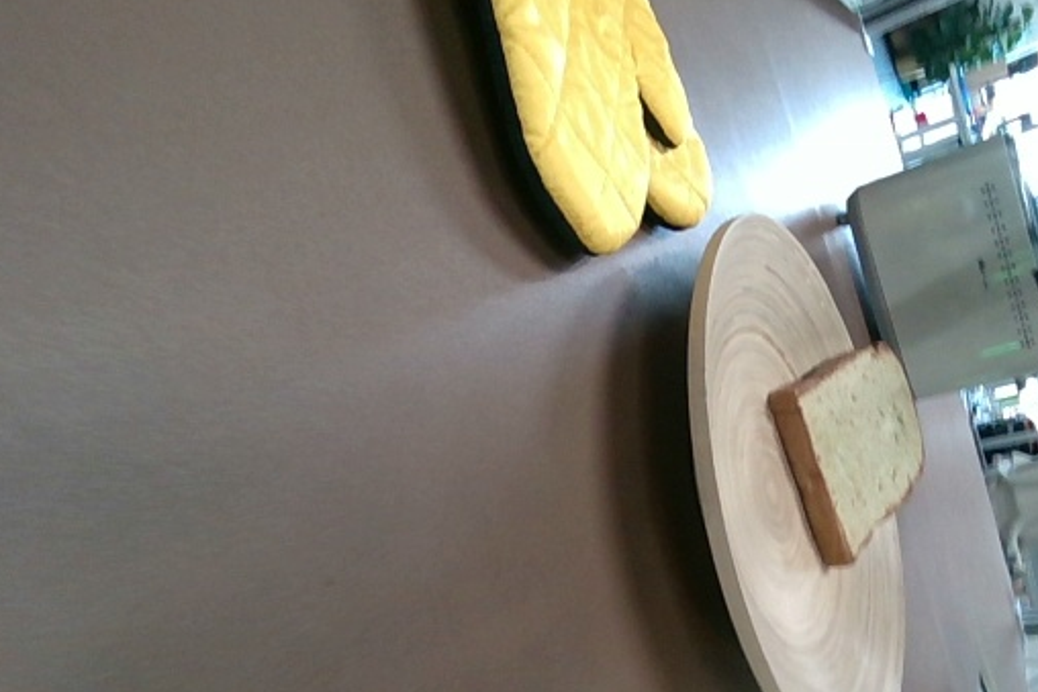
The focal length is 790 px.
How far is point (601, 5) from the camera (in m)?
0.361
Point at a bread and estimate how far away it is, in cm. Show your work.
Location: (844, 419)
Edges: (827, 362), (881, 521)
Size in the image = √((881 - 827)² + (521 - 362)²) = 168 px
Real size ≈ 10.8 cm
Distance from the camera = focal length × real size / size in the image = 790 × 10.8 / 168 = 50.8 cm
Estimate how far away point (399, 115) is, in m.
0.263
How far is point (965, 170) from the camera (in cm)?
77.2
